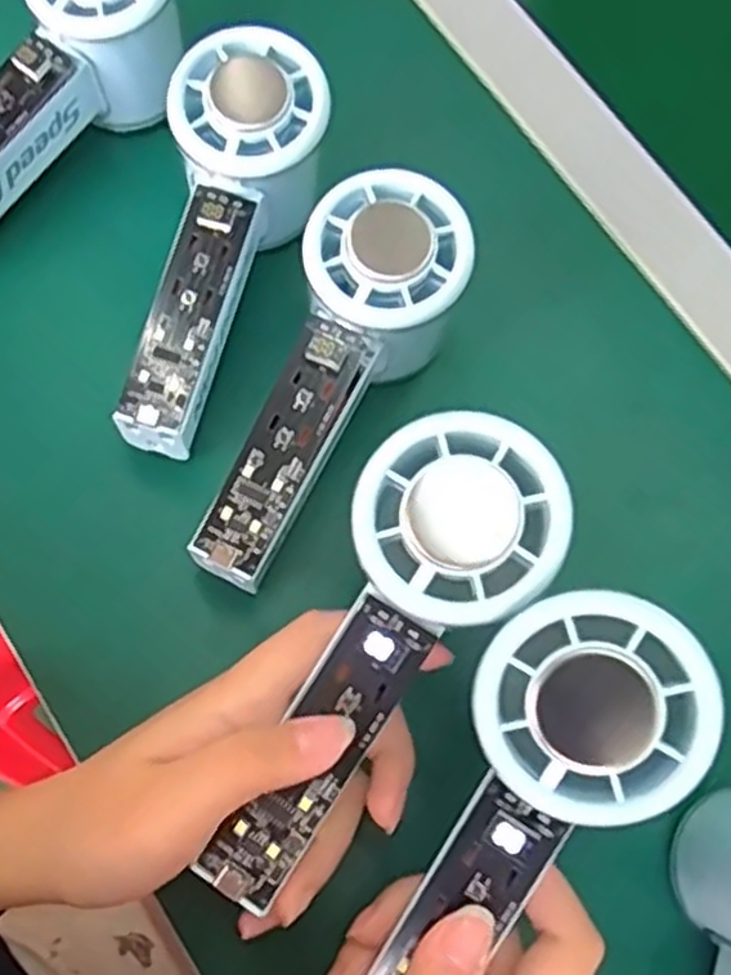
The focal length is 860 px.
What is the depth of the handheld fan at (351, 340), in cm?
31.0
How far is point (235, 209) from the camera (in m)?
0.305
